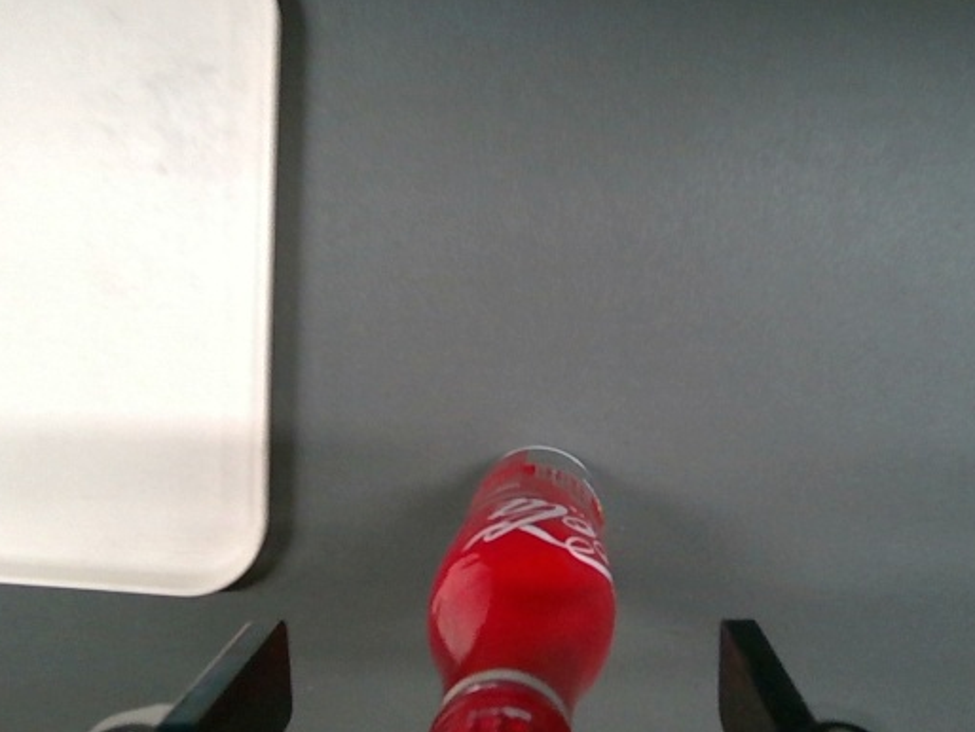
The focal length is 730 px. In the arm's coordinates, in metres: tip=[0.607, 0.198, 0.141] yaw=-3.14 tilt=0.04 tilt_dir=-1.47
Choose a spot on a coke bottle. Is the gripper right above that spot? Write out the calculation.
Coke bottle: pixel (516, 638)
Where the gripper would land: (496, 634)
Gap right in the image ~ 0.004 m
Gap up in the image ~ -0.004 m
Image right, in the arm's axes = (cos(yaw), sin(yaw)) = (cos(-3.14), sin(-3.14)) = (-1.000, -0.002)
Image up, in the arm's axes = (-sin(yaw), cos(yaw)) = (0.002, -1.000)
Move = gap right * image right + gap up * image up = 0.004 * (-1.000, -0.002) + (-0.004) * (0.002, -1.000) = (-0.004, 0.004) m
Goal = tip + move = (0.607, 0.198) + (-0.004, 0.004) = (0.603, 0.202) m
Distance to move = sqrt((-0.004)**2 + 0.004**2) = 0.006 m
Lined up (within 0.02 m)? 0.006 < 0.02, so yes
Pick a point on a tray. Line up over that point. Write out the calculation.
Tray: pixel (86, 251)
Where the gripper would land: (496, 634)
Gap right in the image ~ -0.179 m
Gap up in the image ~ 0.097 m
Image right, in the arm's axes = (cos(yaw), sin(yaw)) = (cos(-3.14), sin(-3.14)) = (-1.000, -0.002)
Image up, in the arm's axes = (-sin(yaw), cos(yaw)) = (0.002, -1.000)
Move = gap right * image right + gap up * image up = -0.179 * (-1.000, -0.002) + 0.097 * (0.002, -1.000) = (0.179, -0.097) m
Goal = tip + move = (0.607, 0.198) + (0.179, -0.097) = (0.786, 0.101) m
Distance to move = sqrt(0.179**2 + (-0.097)**2) = 0.204 m
Lined up before moving (within 0.02 m)? 0.204 >= 0.02, so no
